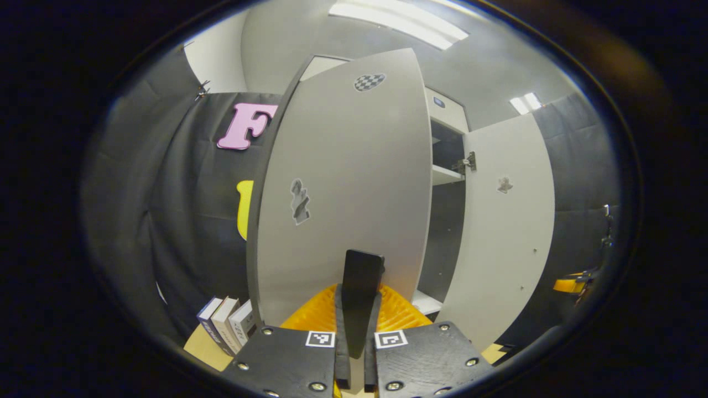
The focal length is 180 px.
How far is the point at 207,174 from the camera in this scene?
48.3cm

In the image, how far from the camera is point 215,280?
1.479 feet

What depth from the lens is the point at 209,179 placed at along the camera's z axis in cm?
48.5

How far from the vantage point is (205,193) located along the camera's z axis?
0.476 metres

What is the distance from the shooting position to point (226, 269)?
18.83 inches
